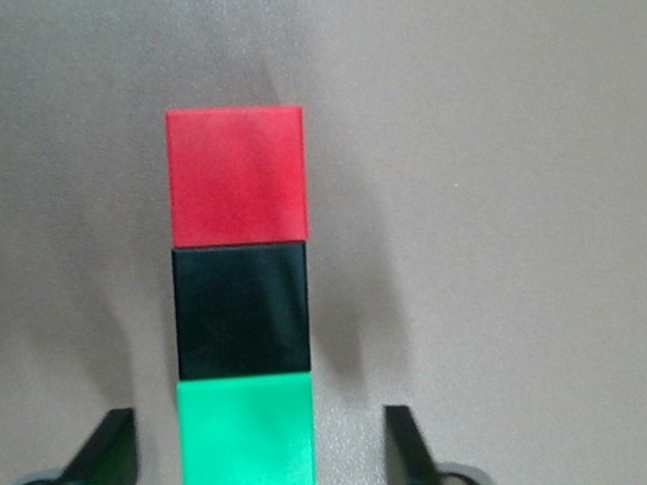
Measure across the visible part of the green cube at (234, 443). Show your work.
Actual size ≈ 3.3 cm
Opposite edges: (182, 447), (313, 439)
Size in the image = sqrt((313 - 182)^2 + (447 - 439)^2) = 131 px
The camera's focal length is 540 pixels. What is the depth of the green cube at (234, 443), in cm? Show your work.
Depth = focal length * actual size / size in the image = 540 * 3.3 / 131 = 13.6 cm
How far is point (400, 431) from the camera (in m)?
0.14
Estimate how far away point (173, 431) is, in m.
0.17
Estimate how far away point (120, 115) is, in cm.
17.0
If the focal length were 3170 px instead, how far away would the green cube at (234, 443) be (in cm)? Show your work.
Depth = focal length * actual size / size in the image = 3170 * 3.3 / 131 = 79.9 cm
